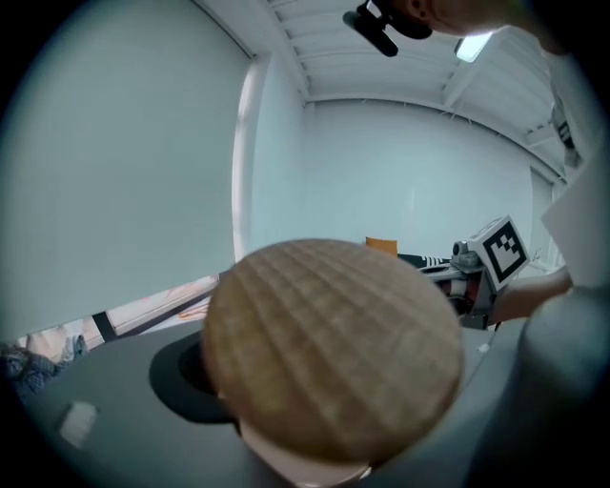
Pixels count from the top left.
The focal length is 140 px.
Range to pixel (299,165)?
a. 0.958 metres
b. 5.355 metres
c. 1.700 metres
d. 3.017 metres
c. 1.700 metres

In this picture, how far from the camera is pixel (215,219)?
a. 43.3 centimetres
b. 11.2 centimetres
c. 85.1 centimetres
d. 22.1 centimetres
c. 85.1 centimetres

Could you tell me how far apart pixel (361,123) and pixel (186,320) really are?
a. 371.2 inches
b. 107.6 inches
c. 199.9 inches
b. 107.6 inches

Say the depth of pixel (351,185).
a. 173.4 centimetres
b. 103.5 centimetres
a. 173.4 centimetres

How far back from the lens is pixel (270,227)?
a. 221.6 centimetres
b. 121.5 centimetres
b. 121.5 centimetres

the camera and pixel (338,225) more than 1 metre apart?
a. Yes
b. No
a. Yes

